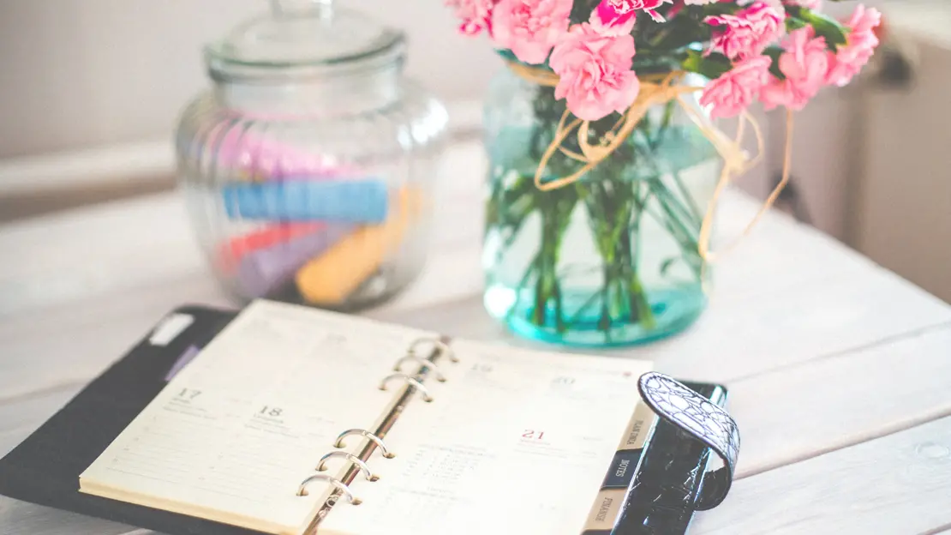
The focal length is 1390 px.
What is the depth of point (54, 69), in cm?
92.0
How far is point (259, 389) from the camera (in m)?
0.652
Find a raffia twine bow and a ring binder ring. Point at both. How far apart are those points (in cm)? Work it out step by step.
Raffia twine bow: pixel (631, 121), depth ≈ 63.5 cm
Ring binder ring: pixel (331, 482), depth ≈ 58.5 cm
Gap in the image plane ≈ 20.4 cm
Depth gap = 63.5 − 58.5 = 5.0 cm
Distance = √(gap in the image plane² + depth gap²) = √(20.4² + 5.0²) = 21.0 cm
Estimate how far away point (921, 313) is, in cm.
72.8
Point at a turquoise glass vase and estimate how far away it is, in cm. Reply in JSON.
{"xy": [594, 224], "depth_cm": 67.3}
